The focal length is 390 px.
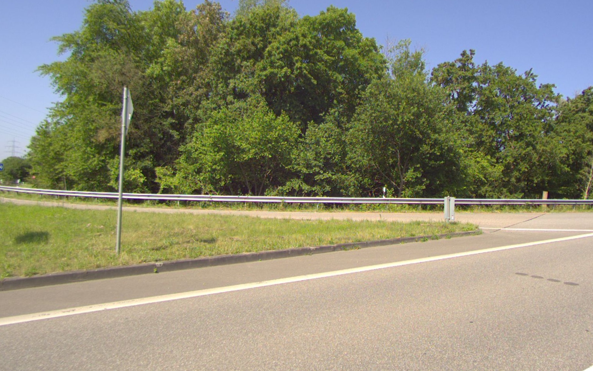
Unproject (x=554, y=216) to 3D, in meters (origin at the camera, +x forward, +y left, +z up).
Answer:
(17.91, -11.94, -1.38)

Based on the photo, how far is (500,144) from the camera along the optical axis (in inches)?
1689

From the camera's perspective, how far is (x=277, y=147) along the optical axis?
27275 millimetres

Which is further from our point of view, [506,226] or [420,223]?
[506,226]

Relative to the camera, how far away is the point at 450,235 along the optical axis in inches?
434

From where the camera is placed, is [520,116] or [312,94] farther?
[520,116]

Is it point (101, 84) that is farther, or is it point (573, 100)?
point (573, 100)

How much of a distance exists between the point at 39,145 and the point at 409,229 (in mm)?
41504

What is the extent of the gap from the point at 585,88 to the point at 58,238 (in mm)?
58663

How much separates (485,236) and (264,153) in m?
23.0

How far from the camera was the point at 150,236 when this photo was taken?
834 cm

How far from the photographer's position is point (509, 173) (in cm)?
4033

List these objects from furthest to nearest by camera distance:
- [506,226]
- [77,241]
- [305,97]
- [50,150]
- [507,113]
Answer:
1. [507,113]
2. [50,150]
3. [305,97]
4. [506,226]
5. [77,241]

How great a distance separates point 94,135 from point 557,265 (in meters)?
33.1

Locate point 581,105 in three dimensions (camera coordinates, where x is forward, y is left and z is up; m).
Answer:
(51.23, -37.88, 10.28)

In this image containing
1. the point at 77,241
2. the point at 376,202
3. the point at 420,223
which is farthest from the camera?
the point at 376,202

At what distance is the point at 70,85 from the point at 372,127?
26.1 meters

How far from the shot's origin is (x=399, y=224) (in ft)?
38.8

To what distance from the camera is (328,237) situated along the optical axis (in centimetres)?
901

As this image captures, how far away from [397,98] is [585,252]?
17977mm

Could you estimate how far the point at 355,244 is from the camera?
902 centimetres

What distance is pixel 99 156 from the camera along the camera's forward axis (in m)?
31.5

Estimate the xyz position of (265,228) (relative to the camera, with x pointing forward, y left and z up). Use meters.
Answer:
(10.28, 0.82, -1.08)
